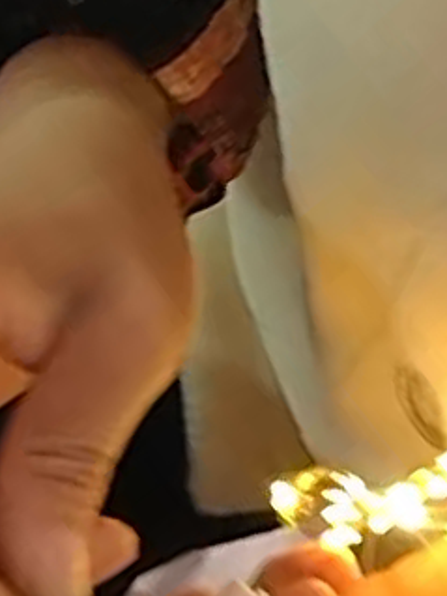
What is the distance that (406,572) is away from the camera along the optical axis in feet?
0.884

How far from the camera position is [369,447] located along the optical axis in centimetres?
32.8

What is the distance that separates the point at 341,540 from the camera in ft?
0.807

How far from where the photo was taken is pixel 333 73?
230mm

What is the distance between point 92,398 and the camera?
21.1 cm

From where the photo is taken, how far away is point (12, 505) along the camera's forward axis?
204mm

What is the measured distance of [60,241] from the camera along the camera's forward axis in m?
0.207

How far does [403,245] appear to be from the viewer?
244 millimetres

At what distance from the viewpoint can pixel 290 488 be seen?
0.848 feet
